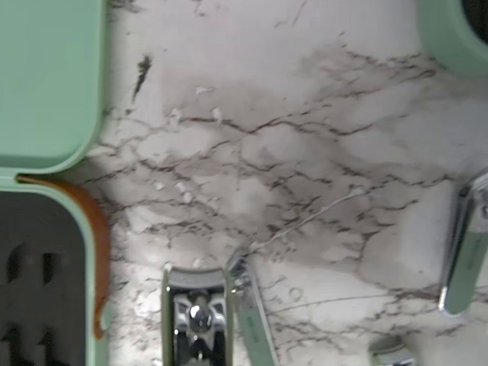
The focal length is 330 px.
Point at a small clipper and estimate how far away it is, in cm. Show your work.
Pixel: (477, 206)
Opposite edges: (453, 315), (487, 168)
Size in the image = sqrt((487 - 453)^2 + (315 - 168)^2) = 151 px
Actual size: about 6.1 cm
Distance = focal length * actual size / size in the image = 330 * 6.1 / 151 = 13.3 cm
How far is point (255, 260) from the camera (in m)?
0.152
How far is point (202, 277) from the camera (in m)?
0.092
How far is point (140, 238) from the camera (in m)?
0.154
